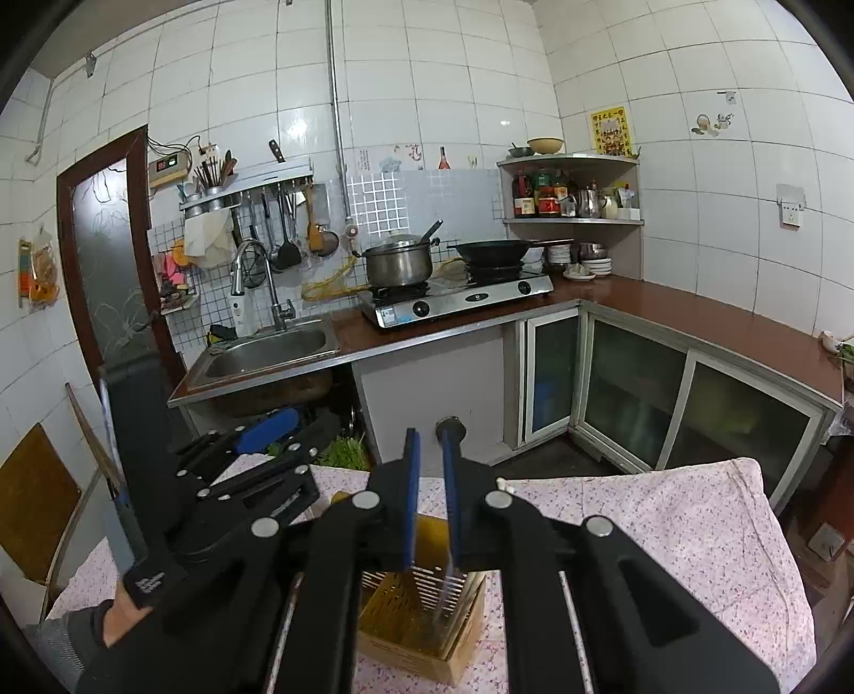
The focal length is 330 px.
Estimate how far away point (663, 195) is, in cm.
116.3
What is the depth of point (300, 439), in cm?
19.3
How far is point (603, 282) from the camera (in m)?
1.473
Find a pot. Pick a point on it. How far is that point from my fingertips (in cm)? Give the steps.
Where the fingertips would meet: pixel (430, 441), depth ~ 12.9 cm
Pot: pixel (401, 261), depth ~ 112.3 cm
Forward = object depth - fingertip depth = 112.3 - 12.9 = 99.4 cm
Right of the fingertips ~ -9.3 cm
Down from the fingertips ~ -35.1 cm
Distance = sqrt(forward**2 + right**2 + down**2) = sqrt(99.4**2 + (-9.3)**2 + (-35.1)**2) = 105.8 cm
